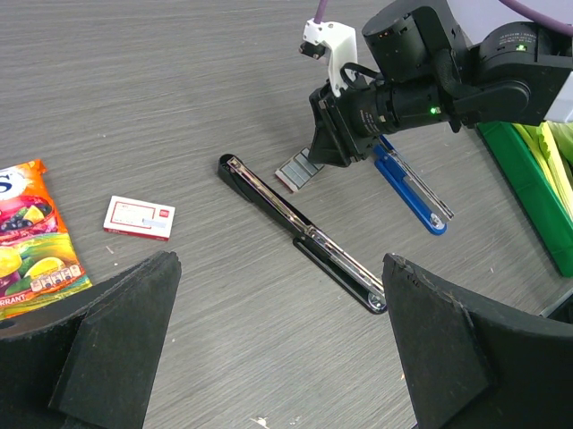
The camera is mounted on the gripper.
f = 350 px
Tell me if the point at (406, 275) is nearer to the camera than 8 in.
yes
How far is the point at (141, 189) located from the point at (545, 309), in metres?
about 0.641 m
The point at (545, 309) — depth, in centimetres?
about 56.8 cm
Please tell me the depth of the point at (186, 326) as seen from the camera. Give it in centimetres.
about 37.5 cm
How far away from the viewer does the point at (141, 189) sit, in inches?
about 16.3 in
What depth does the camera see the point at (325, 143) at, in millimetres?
about 451 mm
